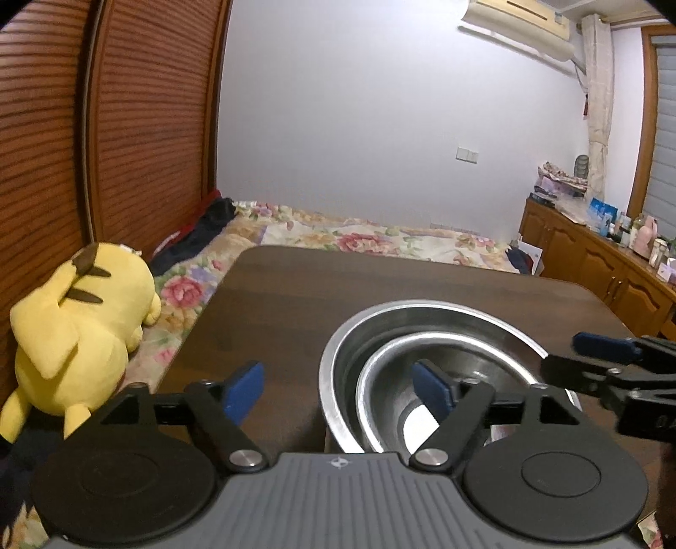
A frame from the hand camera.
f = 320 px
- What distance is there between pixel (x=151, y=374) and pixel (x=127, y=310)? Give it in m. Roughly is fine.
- about 0.14 metres
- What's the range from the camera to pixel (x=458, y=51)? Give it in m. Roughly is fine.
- about 1.61 metres
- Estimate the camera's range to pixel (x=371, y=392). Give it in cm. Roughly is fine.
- about 19 centimetres
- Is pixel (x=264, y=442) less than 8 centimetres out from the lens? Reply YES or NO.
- NO
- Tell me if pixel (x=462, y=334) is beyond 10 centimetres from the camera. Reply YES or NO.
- YES
